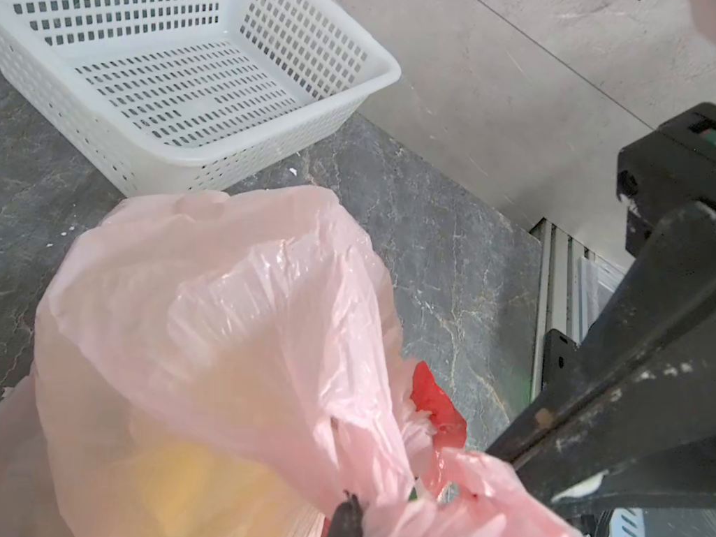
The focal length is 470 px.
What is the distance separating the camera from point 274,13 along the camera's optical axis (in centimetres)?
57.5

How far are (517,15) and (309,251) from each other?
0.581 metres

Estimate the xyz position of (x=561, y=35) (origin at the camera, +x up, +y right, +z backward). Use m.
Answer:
(0.267, 0.249, -0.567)

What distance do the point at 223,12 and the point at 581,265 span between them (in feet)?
1.883

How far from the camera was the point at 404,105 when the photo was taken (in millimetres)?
682

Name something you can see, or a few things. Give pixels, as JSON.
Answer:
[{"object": "banana", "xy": [195, 496]}]

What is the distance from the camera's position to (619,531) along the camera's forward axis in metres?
0.419

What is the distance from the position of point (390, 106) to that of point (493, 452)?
641 mm

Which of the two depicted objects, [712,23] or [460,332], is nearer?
[712,23]

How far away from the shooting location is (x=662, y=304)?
3.86 inches

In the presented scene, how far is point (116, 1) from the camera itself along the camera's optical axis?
1.530ft

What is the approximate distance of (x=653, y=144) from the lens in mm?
120

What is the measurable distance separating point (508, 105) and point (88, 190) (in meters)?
0.514

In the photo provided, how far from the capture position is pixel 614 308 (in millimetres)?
104

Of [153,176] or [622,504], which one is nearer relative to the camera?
[622,504]

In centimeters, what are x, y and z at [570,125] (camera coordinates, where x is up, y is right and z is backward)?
(17.9, 28.4, -62.0)

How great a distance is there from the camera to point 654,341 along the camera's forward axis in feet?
0.317

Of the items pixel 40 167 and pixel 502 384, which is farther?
pixel 502 384
